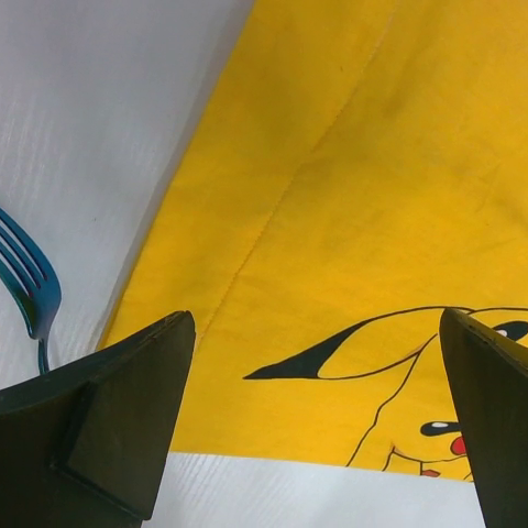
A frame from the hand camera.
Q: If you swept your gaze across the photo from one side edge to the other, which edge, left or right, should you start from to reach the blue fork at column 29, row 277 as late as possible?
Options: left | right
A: right
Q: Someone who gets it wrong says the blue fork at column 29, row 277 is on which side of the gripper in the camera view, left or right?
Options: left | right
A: right
